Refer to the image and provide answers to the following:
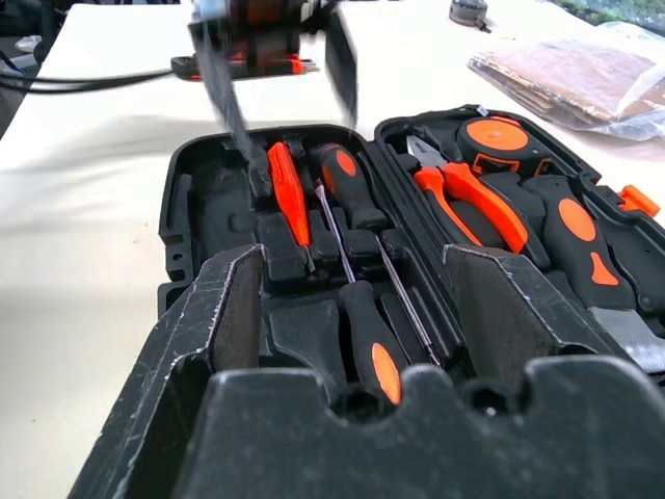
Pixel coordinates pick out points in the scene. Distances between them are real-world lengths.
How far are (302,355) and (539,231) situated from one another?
16.7 centimetres

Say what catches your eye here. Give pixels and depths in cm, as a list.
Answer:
- hammer (577, 235): 24.0 cm

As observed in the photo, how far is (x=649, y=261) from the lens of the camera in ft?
0.77

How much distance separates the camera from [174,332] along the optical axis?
0.213 feet

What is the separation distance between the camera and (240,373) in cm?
6.2

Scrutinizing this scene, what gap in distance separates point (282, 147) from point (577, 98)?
28.3cm

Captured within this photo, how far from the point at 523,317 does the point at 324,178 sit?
0.744 feet

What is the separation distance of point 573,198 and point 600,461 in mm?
261

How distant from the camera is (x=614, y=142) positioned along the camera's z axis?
373 mm

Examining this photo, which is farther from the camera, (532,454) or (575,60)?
(575,60)

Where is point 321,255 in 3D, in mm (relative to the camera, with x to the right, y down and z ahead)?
(-4, 6, 226)

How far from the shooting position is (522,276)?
0.247 ft

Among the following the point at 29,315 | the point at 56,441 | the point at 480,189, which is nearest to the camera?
the point at 56,441

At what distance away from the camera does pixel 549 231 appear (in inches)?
9.68

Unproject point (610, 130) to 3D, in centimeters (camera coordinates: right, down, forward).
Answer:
(24.9, -10.1, 36.1)

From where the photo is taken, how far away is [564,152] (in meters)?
0.30

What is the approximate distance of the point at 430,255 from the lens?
22.7cm

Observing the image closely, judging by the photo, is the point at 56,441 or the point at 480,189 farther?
the point at 480,189
